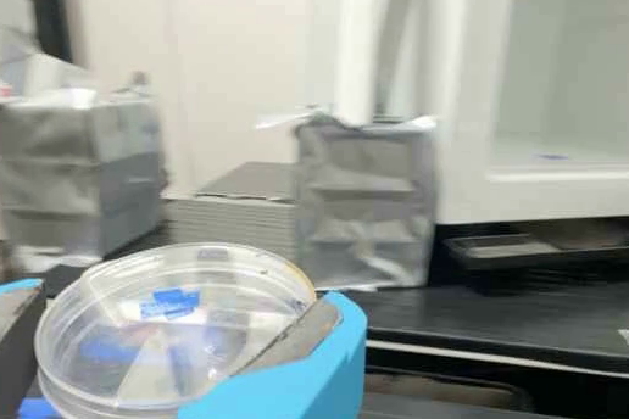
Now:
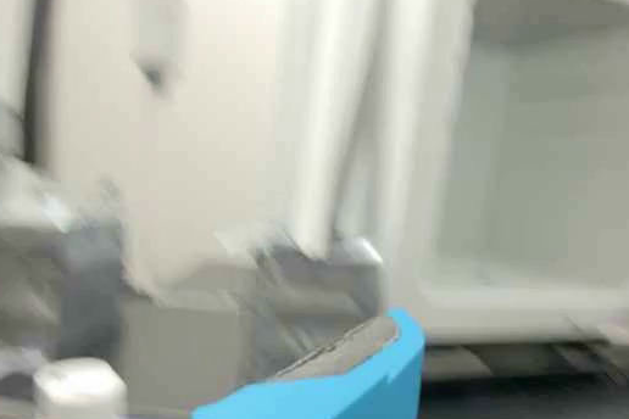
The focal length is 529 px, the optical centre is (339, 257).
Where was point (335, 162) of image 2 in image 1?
[384, 12]
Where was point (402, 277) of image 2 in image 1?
[462, 151]
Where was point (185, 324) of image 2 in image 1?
[230, 220]
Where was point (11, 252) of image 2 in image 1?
[41, 141]
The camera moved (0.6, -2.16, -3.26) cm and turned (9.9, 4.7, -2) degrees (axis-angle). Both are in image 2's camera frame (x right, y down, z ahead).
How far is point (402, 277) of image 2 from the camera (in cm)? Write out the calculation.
In image 1: (462, 151)
Lens distortion: small
With the camera's turn undone = (462, 151) rotated by (-9.9, -4.7, 2) degrees = (417, 248)
Disparity in y = 248 - 277 = -29 px
Pixels from centre = 248 - 257 = -9 px
Depth = (focal length × move down - pixels from centre × move ahead) / disparity = (529 × (-2.16) - (-9) × (-3.26)) / (-29) = (-1142.64 - 29.34) / (-29) = -1171.98 / (-29) = 40.4 cm
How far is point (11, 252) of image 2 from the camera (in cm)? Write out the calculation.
In image 1: (41, 141)
Lens distortion: small
With the camera's turn undone = (41, 141) rotated by (-9.9, -4.7, 2) degrees = (-8, 220)
Disparity in y = 220 - 252 = -32 px
Pixels from centre = 220 - 257 = -37 px
Depth = (focal length × move down - pixels from centre × move ahead) / disparity = (529 × (-2.16) - (-37) × (-3.26)) / (-32) = (-1142.64 - 120.62) / (-32) = -1263.26 / (-32) = 39.5 cm
